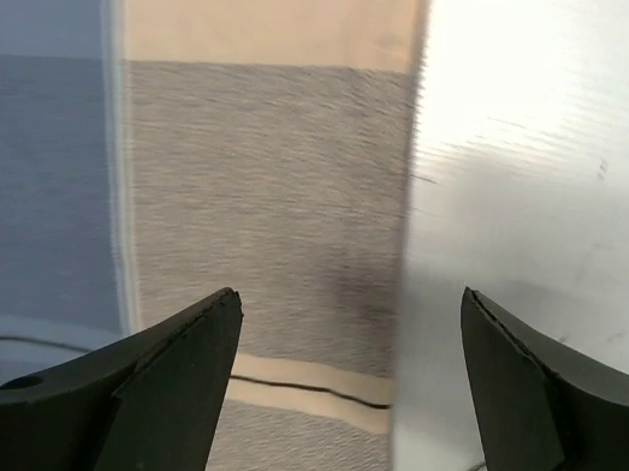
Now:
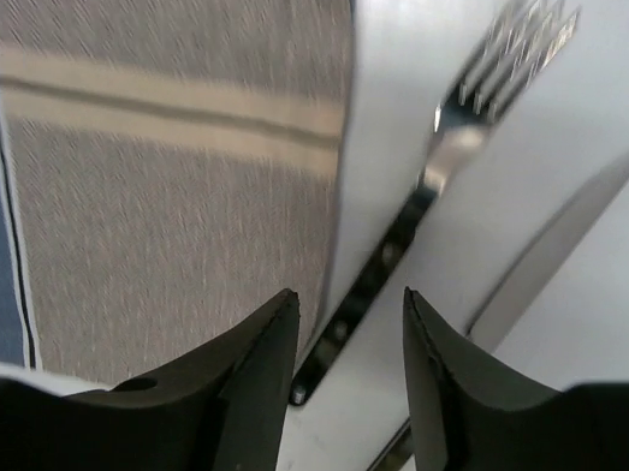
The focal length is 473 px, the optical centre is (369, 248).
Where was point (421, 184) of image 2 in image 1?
out of view
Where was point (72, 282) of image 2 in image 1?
out of view
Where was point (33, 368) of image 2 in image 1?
out of view
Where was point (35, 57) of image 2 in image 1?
hidden
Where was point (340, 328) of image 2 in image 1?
out of view
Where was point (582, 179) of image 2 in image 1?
out of view
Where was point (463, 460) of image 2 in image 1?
on the gripper
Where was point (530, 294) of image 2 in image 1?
out of view
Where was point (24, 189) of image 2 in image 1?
out of view
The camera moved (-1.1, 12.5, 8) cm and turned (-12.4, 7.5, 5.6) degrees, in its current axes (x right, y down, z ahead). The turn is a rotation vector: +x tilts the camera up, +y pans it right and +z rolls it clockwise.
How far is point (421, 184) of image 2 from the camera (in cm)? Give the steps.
Match in image 1: out of view, so can't triangulate
Depth by eye: about 19.7 cm
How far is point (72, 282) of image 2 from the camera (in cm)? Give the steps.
Match in image 1: out of view, so can't triangulate
Depth by eye: about 22.5 cm
